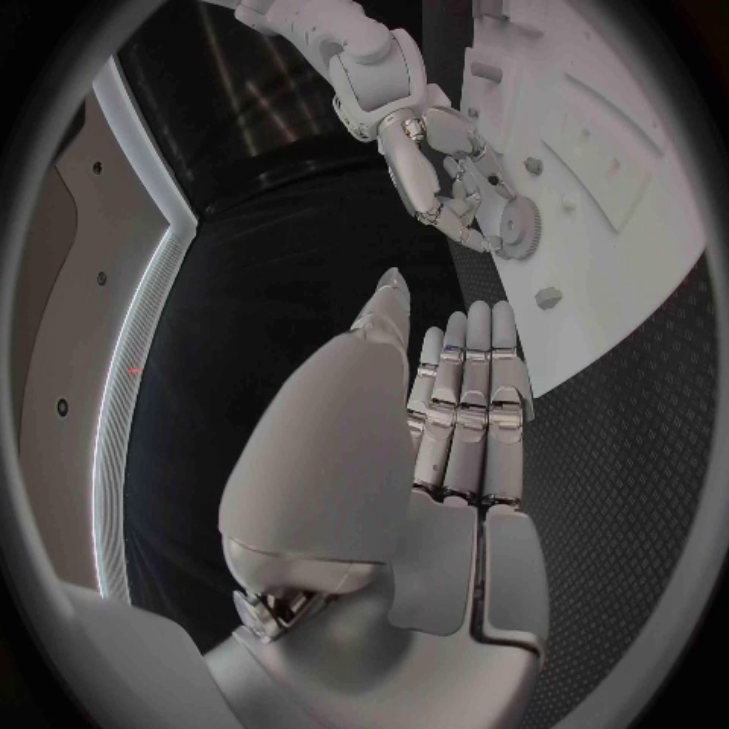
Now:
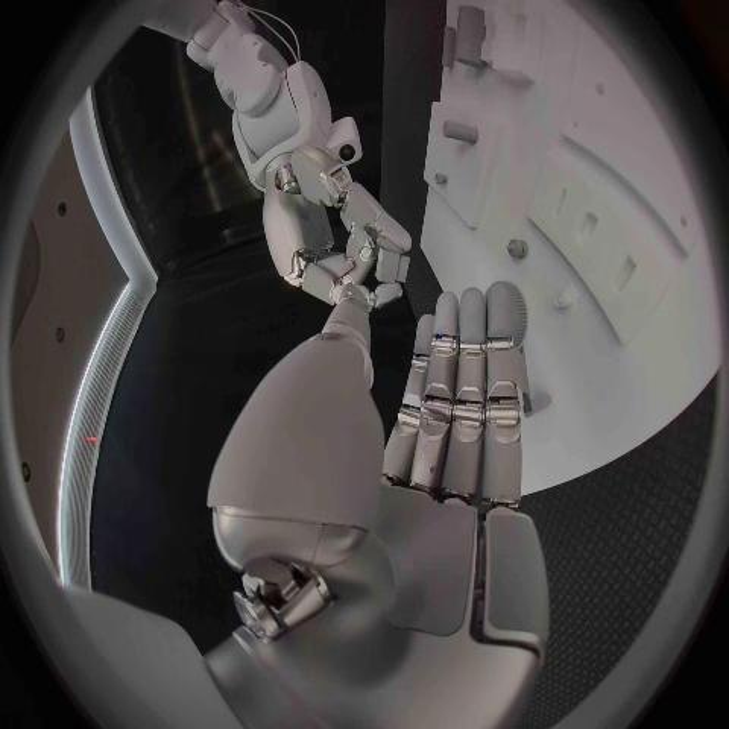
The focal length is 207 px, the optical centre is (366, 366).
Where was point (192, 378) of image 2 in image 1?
[232, 310]
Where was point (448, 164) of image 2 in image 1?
[479, 100]
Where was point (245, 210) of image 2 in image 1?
[280, 153]
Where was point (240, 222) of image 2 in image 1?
[276, 165]
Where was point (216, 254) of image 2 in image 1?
[253, 197]
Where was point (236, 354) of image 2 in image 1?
[275, 286]
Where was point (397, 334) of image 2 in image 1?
[432, 272]
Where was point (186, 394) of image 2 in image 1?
[226, 324]
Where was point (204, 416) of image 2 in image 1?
[244, 343]
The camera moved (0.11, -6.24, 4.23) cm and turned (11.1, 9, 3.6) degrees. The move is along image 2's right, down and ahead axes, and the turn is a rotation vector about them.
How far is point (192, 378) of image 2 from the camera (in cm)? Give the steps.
In image 1: (232, 310)
Lens distortion: too large to triangulate
Estimated depth ≈ 80.9 cm
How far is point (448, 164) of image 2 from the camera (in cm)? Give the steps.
In image 1: (479, 100)
Lens distortion: too large to triangulate
Estimated depth ≈ 20.9 cm
